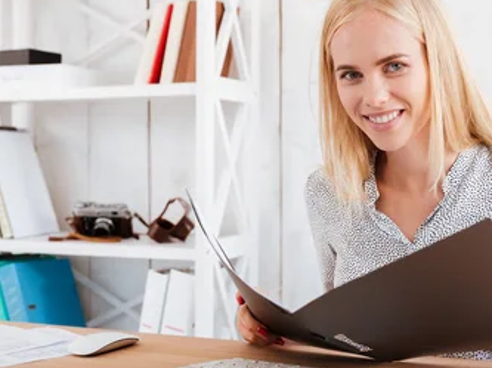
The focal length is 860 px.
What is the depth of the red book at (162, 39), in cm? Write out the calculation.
Opposite edges: (170, 3), (154, 83)
Actual span ~ 21.8 cm
Apparent span = sqrt((170 - 154)**2 + (83 - 3)**2) = 82 px
Distance from the camera = focal length * actual span / apparent span = 860 * 21.8 / 82 = 228.6 cm
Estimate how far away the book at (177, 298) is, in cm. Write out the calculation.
Opposite edges: (180, 269), (176, 335)
Actual span ~ 17.4 cm
Apparent span = sqrt((180 - 176)**2 + (335 - 269)**2) = 66 px
Distance from the camera = focal length * actual span / apparent span = 860 * 17.4 / 66 = 226.7 cm
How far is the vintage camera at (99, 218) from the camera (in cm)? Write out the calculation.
Opposite edges: (70, 219), (133, 221)
Actual span ~ 17.6 cm
Apparent span = sqrt((133 - 70)**2 + (221 - 219)**2) = 63 px
Distance from the camera = focal length * actual span / apparent span = 860 * 17.6 / 63 = 240.3 cm
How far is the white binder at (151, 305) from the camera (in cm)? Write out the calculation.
Opposite edges: (158, 270), (148, 333)
Actual span ~ 17.1 cm
Apparent span = sqrt((158 - 148)**2 + (333 - 270)**2) = 64 px
Distance from the camera = focal length * actual span / apparent span = 860 * 17.1 / 64 = 229.8 cm
